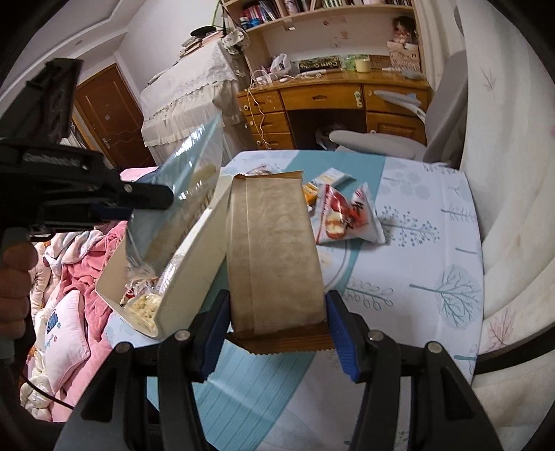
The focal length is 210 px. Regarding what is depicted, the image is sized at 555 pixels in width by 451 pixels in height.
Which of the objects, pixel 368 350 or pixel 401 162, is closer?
pixel 368 350

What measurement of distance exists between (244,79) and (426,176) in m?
1.479

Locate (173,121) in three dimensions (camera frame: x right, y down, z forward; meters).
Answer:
(-0.942, -1.055, 1.515)

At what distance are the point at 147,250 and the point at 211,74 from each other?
162.8cm

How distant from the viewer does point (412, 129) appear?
0.819 meters

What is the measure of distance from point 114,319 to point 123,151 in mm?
3320

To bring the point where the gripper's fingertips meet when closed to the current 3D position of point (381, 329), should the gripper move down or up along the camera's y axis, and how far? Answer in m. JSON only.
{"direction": "down", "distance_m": 0.078}

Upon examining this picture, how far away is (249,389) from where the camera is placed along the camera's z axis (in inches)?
8.86

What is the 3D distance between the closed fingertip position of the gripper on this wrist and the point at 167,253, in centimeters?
8.2

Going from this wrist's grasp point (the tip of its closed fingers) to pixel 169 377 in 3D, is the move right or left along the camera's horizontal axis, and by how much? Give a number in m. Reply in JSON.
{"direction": "left", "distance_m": 0.037}

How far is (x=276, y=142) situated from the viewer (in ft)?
4.510

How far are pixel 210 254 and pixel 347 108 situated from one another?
1.053m

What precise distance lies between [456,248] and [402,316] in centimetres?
15.3

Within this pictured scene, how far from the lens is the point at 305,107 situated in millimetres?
1051

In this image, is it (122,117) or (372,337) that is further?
(122,117)

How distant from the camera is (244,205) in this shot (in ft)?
0.470

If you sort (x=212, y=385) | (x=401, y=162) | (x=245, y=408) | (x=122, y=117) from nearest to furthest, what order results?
1. (x=245, y=408)
2. (x=212, y=385)
3. (x=401, y=162)
4. (x=122, y=117)

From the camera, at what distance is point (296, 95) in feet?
3.303

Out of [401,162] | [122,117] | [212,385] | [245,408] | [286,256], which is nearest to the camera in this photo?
[286,256]

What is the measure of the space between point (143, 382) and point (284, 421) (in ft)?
0.714

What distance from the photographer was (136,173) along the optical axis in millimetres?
1360

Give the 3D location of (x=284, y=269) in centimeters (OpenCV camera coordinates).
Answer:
(0.4, 1.7, 12.1)

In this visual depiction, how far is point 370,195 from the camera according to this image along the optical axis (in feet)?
0.961

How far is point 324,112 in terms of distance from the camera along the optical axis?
1.462 m

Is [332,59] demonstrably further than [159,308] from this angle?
Yes

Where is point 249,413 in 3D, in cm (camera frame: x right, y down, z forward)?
(-3.8, 22.4, 20.2)

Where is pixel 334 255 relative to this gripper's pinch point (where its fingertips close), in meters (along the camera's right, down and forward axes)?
(0.085, -0.011, 0.188)
